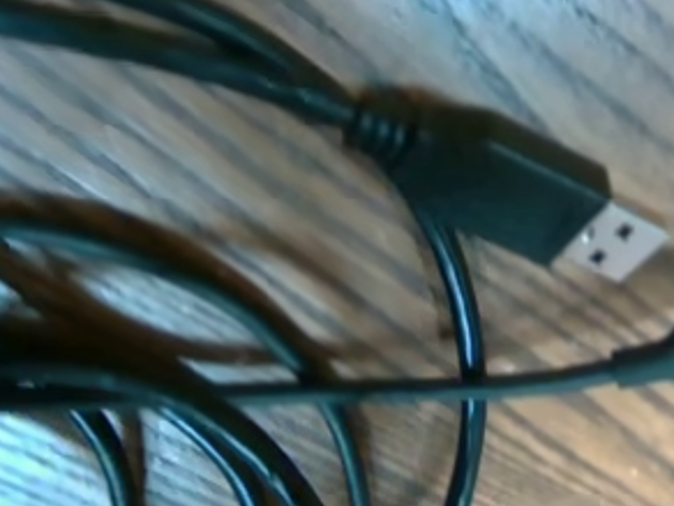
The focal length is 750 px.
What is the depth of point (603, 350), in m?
0.142
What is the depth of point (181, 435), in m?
0.132
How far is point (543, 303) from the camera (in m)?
0.135
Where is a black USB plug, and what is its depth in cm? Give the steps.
Location: (485, 176)
Endpoints: (482, 236), (532, 130)
Span in the image = √((532 − 482)² + (236 − 130)²) = 117 px
Real span ≈ 1.9 cm
Distance = focal length × real span ÷ span in the image = 750 × 1.9 ÷ 117 = 12.2 cm
